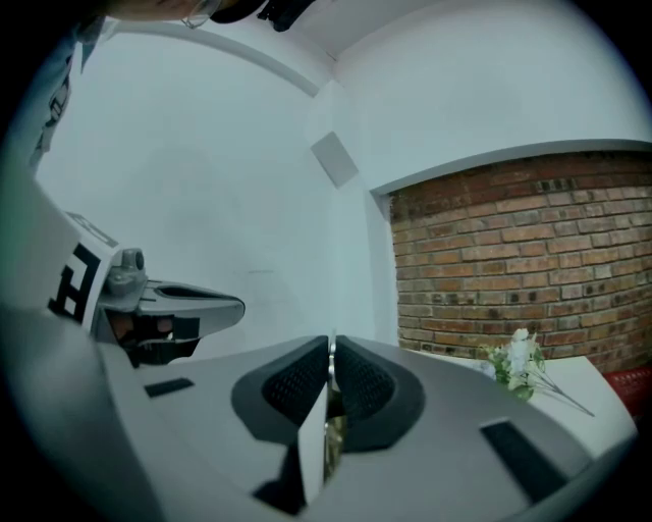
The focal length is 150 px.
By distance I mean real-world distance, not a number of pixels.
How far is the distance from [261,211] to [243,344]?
0.411 m

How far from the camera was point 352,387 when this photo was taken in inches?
3.07

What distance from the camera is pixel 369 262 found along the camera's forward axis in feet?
1.983

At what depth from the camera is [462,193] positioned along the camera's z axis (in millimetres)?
504

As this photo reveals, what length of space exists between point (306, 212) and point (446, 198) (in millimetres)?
613

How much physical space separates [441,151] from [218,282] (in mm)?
859

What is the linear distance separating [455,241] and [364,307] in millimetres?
478

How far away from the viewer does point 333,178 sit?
706 mm

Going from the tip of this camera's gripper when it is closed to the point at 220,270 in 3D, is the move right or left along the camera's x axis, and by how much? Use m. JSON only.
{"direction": "left", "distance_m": 0.286}

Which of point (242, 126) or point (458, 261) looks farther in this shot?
point (458, 261)

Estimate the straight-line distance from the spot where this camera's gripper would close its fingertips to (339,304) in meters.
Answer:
0.582

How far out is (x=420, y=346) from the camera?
0.613 metres

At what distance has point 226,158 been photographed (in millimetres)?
386

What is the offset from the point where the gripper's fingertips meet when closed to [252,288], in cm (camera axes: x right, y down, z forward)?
(-22.0, 3.2, 31.7)

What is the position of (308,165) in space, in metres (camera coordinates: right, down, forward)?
(-0.093, -0.420, 0.624)

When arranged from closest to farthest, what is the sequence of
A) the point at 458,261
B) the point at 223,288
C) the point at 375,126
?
the point at 223,288 < the point at 458,261 < the point at 375,126

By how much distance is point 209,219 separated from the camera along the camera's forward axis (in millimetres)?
354

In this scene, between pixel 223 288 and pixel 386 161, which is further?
pixel 386 161

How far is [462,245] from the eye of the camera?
51.6cm

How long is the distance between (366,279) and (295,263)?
28.6cm

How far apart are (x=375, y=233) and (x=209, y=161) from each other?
666 mm

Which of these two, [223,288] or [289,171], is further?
[289,171]

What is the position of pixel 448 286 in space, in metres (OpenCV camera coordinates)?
(0.506, 0.117, 0.550)

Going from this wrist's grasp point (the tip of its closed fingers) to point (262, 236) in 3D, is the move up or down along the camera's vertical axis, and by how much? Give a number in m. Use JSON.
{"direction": "up", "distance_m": 0.127}

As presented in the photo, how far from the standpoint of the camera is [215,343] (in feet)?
1.071

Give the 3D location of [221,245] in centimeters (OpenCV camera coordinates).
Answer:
(-29.7, -3.9, 37.5)

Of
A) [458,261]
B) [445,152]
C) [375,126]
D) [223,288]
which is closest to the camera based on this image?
[223,288]
